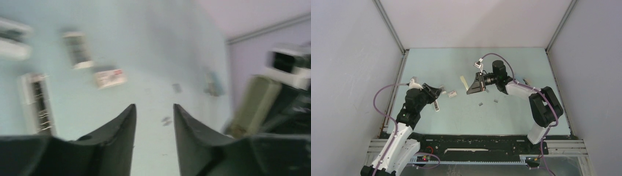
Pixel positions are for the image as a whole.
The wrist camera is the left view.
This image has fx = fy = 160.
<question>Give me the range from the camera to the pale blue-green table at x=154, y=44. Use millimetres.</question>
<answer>Depth: 437 mm.</answer>
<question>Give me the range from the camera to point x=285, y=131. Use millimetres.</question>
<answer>Depth: 254 mm.</answer>
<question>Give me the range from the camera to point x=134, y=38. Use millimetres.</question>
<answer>Depth: 385 mm.</answer>
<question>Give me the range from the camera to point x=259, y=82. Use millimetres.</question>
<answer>Depth: 201 mm.</answer>
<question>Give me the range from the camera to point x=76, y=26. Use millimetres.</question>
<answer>Depth: 287 mm.</answer>
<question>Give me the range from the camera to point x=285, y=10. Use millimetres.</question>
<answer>Depth: 691 mm.</answer>
